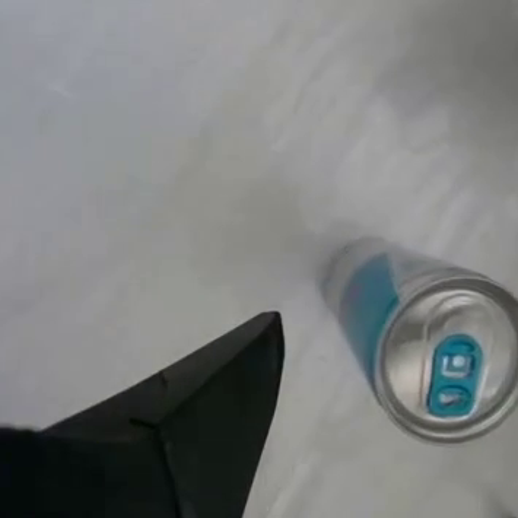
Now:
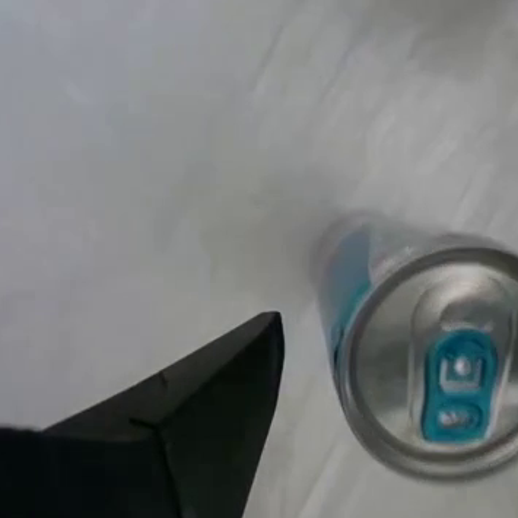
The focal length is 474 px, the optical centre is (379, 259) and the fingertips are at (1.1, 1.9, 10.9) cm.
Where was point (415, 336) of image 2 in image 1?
[427, 337]
